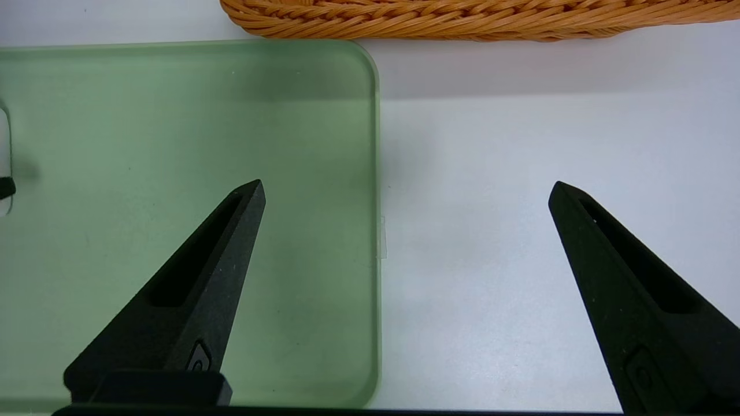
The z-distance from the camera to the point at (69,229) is 11 inches.
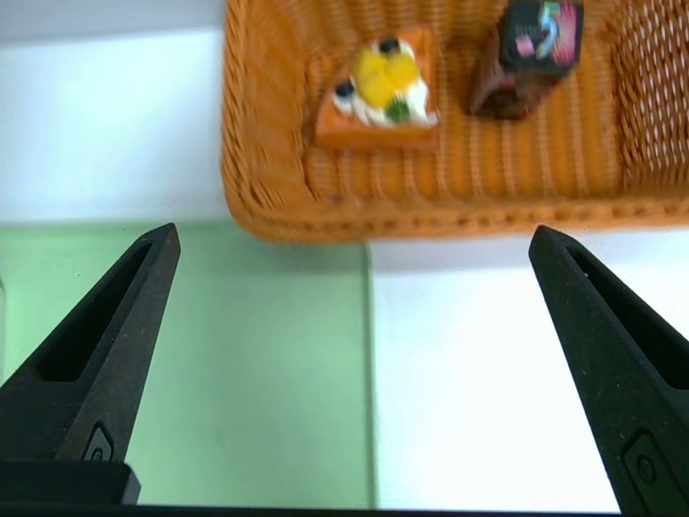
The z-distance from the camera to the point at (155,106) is 16 inches.
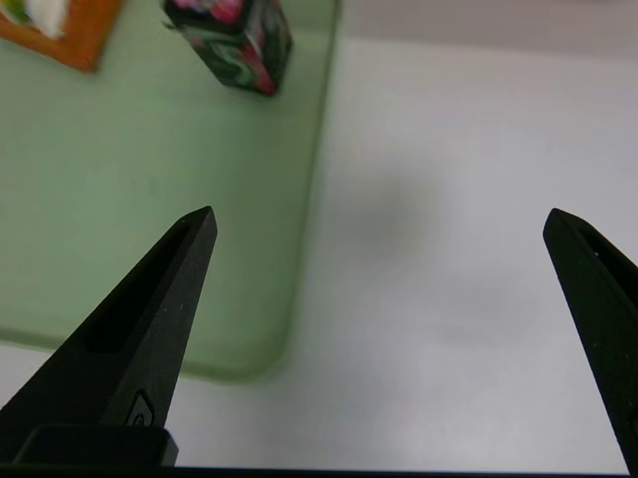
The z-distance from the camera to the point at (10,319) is 11 inches.
